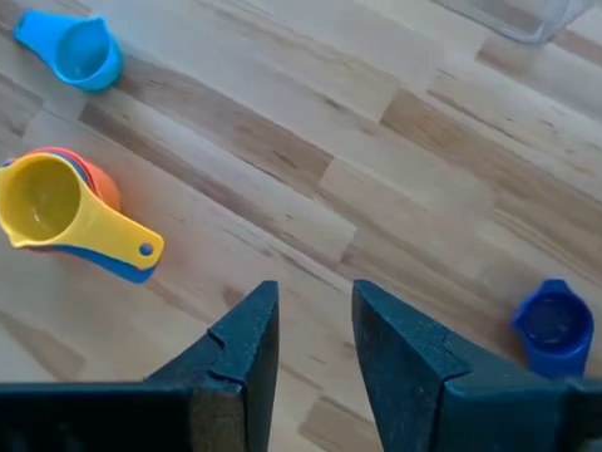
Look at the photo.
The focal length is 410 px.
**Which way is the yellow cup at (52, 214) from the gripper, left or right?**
left

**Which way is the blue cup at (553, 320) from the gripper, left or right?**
right

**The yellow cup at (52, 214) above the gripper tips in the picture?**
yes

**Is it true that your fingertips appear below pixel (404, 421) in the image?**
no

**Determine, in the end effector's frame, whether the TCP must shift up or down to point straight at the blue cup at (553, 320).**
down

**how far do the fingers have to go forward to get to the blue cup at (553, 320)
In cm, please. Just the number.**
18

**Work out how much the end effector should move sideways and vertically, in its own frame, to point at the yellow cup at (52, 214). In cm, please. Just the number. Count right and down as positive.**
[-21, 5]

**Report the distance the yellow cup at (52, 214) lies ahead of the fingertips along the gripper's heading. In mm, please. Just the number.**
230

